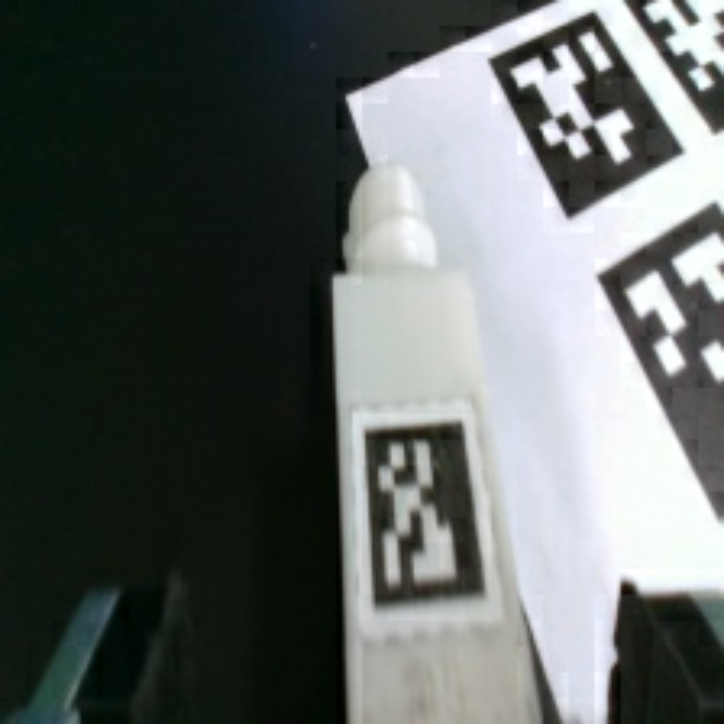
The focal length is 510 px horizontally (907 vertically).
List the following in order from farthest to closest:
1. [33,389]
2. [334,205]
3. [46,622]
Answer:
[334,205], [33,389], [46,622]

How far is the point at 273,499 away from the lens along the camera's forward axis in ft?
0.416

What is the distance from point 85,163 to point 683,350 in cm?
18.4

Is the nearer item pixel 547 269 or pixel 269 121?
pixel 547 269

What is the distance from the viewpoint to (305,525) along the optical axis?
125 mm

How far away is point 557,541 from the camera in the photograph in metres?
0.124

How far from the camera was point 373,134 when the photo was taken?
0.172m

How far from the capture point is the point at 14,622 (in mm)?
116

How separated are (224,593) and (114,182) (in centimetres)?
8.9

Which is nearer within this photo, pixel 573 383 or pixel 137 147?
pixel 573 383

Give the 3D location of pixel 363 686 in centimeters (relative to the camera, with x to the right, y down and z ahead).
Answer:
(-0.1, 3.0, 8.3)

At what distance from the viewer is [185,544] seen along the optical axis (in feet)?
0.402

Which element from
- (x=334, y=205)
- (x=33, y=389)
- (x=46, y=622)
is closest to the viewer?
(x=46, y=622)

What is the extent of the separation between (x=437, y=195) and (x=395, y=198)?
3.7 centimetres

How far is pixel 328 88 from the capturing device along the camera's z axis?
18.0cm

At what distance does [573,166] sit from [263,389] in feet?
0.356

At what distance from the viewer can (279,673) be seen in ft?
0.370

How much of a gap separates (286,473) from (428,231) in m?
0.050

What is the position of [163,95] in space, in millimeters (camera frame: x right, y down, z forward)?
(-71, -51, 177)

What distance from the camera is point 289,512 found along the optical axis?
0.413 ft

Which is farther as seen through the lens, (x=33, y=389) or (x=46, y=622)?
(x=33, y=389)

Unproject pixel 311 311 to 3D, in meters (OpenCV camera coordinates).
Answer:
(-0.016, -0.007, 0.147)

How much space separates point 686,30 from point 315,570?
182 mm
